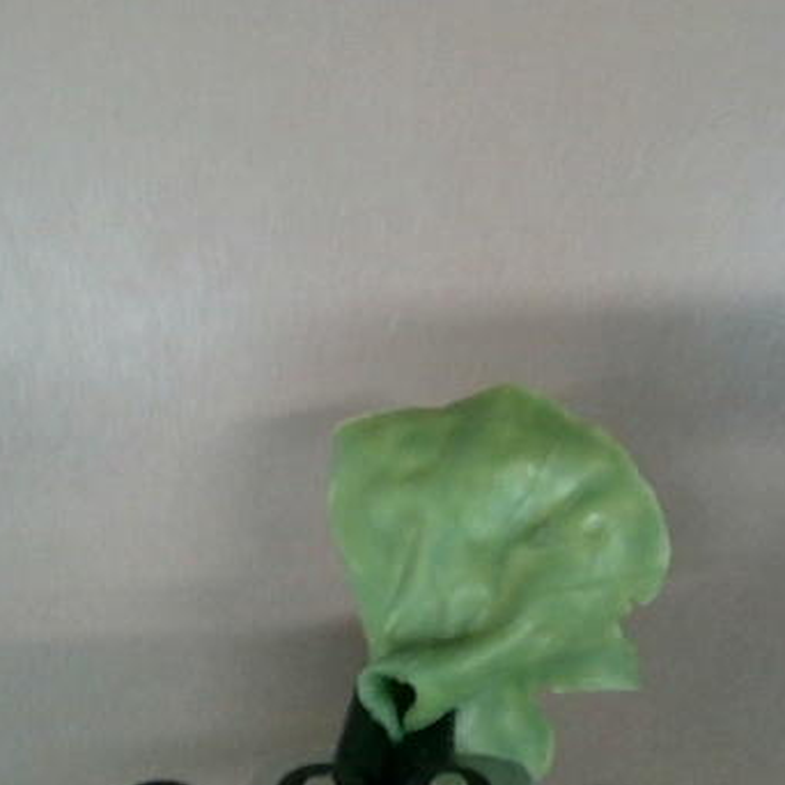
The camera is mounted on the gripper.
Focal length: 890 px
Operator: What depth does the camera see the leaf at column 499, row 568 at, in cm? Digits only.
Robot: 13.1
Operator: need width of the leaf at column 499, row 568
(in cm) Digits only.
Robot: 4.9
